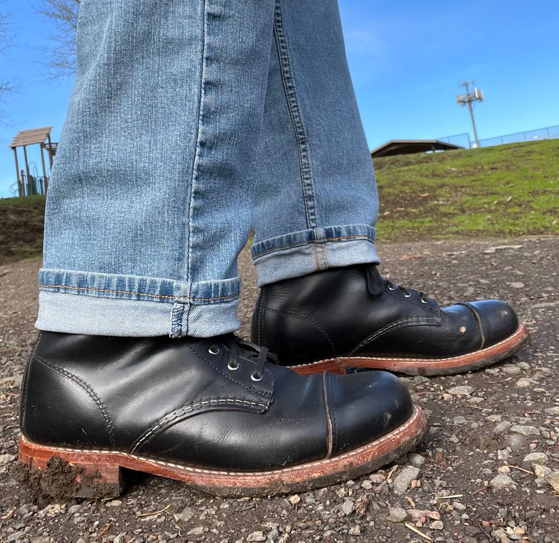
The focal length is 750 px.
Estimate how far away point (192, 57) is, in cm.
53.6
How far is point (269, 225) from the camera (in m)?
0.743
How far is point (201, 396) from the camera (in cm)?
55.6
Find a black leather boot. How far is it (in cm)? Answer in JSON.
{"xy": [204, 416], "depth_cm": 55.4}
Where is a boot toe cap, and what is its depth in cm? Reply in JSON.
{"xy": [365, 408], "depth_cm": 56.7}
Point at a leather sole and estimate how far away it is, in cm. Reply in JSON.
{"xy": [212, 481], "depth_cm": 54.8}
